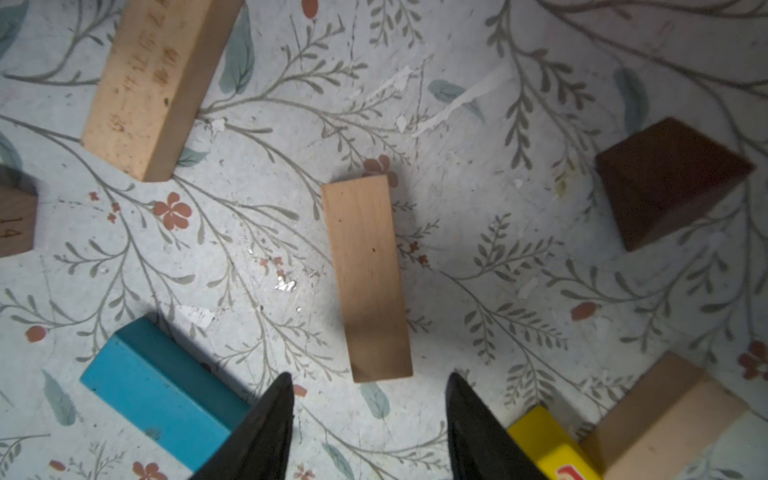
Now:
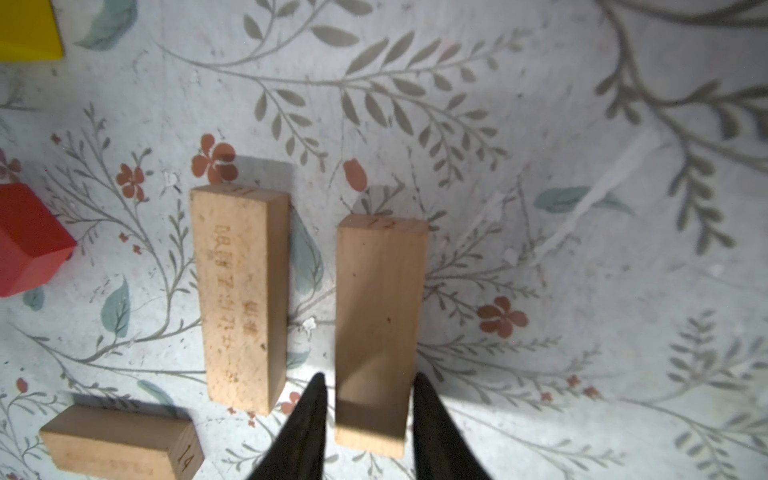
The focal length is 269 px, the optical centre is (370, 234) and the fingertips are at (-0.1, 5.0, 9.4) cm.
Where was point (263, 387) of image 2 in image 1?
[149, 146]
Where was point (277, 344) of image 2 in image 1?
[180, 118]
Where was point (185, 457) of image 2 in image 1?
[9, 225]
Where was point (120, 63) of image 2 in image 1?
out of view
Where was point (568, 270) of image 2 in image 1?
[435, 149]
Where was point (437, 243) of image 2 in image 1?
[353, 90]
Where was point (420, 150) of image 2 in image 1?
[365, 6]
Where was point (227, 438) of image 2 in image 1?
[74, 229]
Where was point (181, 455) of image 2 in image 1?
[7, 219]
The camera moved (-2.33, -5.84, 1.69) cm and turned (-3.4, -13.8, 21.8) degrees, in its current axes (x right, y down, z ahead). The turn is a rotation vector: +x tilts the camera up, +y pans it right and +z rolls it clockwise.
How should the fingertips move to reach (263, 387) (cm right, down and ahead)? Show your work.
Match in image 1: (149, 146)
Lens distortion: small, but non-square pixels can throw off triangulation
Estimated depth: about 9.3 cm
Right of the camera: about -3.7 cm
Down from the camera: about 5.0 cm
Offset = (right, down, depth) - fingertips = (-3.7, 5.0, 9.3) - (-0.1, 5.0, 9.4) = (-3.6, 0.0, -0.1) cm
Between the fingers? maybe
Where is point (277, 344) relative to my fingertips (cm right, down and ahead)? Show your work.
Match in image 1: (180, 118)
Lens distortion: small, but non-square pixels can throw off triangulation
Estimated depth: about 9.5 cm
Right of the camera: about -3.3 cm
Down from the camera: about 3.6 cm
Offset = (right, down, depth) - fingertips = (-3.3, 3.6, 9.5) - (-0.1, 5.0, 9.4) = (-3.2, -1.4, 0.1) cm
Between the fingers? maybe
